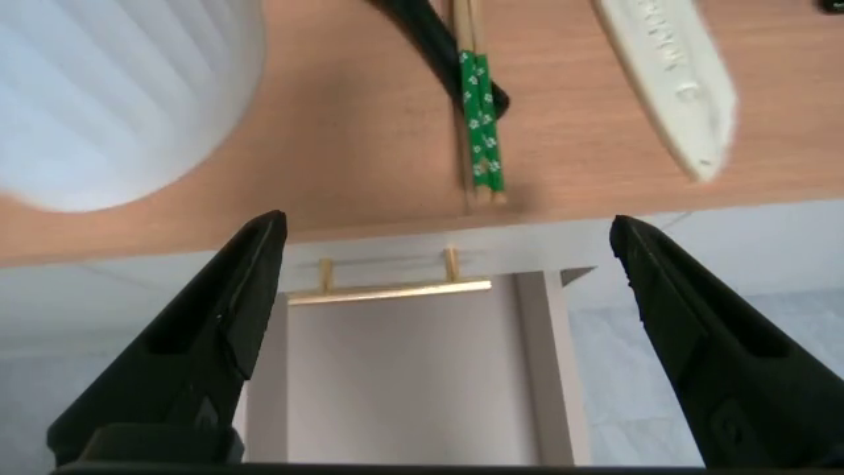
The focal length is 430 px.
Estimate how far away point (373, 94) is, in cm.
21.5
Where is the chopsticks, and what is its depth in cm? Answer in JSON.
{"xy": [476, 119], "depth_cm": 19.3}
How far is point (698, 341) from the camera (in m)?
0.09
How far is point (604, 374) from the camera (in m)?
0.83
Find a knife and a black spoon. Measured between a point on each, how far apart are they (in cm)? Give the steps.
Knife: pixel (666, 79), depth: about 21.0 cm
Black spoon: pixel (416, 32), depth: about 21.7 cm
Gap in the image plane: about 12.6 cm
Depth gap = 21.7 - 21.0 = 0.7 cm
Straight-line distance = sqrt(gap in the image plane^2 + depth gap^2) = sqrt(12.6^2 + 0.7^2) = 12.6 cm
